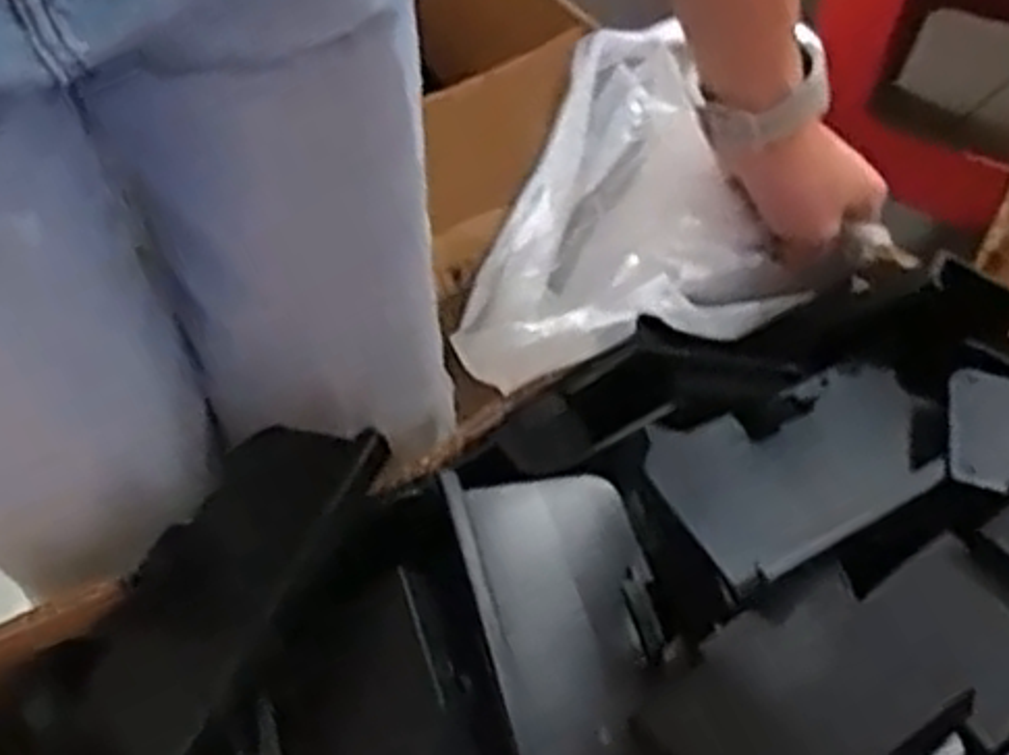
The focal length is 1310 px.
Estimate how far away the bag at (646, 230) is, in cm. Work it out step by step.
Endpoints: (450, 340), (744, 201)
Physical span ≈ 15.6 cm
Apparent span = √((744 - 450)² + (340 - 201)²) = 325 px
Distance = focal length · physical span / apparent span = 1310 · 15.6 / 325 = 62.9 cm
